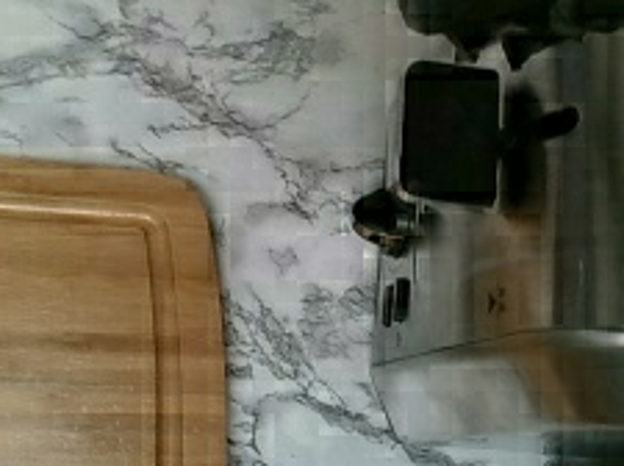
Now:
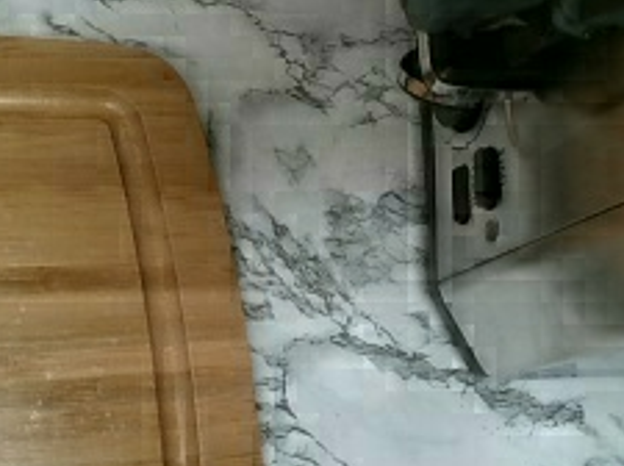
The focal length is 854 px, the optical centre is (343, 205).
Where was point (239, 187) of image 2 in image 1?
[238, 276]
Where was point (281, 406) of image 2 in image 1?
[250, 444]
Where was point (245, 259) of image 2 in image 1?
[236, 331]
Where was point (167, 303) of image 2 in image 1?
[171, 364]
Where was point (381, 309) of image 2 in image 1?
[336, 377]
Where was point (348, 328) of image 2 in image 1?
[308, 390]
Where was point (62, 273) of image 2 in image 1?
[100, 337]
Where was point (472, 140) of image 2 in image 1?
[399, 267]
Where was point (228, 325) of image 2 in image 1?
[213, 384]
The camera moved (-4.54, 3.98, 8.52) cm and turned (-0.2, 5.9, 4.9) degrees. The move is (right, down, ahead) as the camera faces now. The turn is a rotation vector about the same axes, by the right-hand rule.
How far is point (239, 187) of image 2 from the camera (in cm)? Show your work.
Match in image 1: (238, 276)
Lens distortion: small
Corrected for the turn = (238, 276) rotated by (0.2, -5.9, -4.9) degrees = (154, 287)
Parallax in y = 287 − 187 = 100 px
Pixels from centre = 287 − 205 = 82 px
Depth = (focal length × move down − pixels from centre × move ahead) ÷ parallax = (854 × 3.98 − 82 × 8.52) ÷ 100 = (3398.92 − 698.64) ÷ 100 = 2700.28 ÷ 100 = 27.0 cm
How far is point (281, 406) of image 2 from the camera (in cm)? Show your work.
Match in image 1: (250, 444)
Lens distortion: small
Corrected for the turn = (250, 444) rotated by (0.2, -5.9, -4.9) degrees = (181, 455)
Parallax in x = 181 − 281 = -100 px
Pixels from centre = 181 − 343 = -162 px
Depth = (focal length × move right − pixels from centre × move ahead) ÷ parallax = (854 × (-4.54) − (-162) × 8.52) ÷ (-100) = (-3877.16 − (-1380.24)) ÷ (-100) = -2496.92 ÷ (-100) = 25.0 cm
